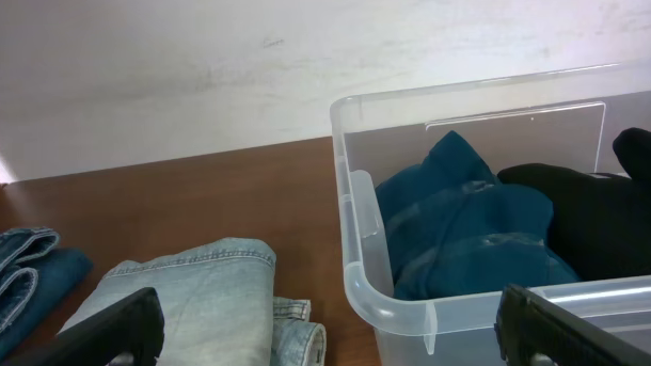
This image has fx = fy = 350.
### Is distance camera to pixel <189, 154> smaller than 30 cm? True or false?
False

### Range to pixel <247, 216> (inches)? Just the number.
17.5

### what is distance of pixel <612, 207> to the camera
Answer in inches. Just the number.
10.2

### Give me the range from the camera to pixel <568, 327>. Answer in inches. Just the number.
2.7

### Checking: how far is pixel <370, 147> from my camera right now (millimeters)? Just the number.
372

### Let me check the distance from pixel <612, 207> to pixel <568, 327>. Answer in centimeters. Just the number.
25.8

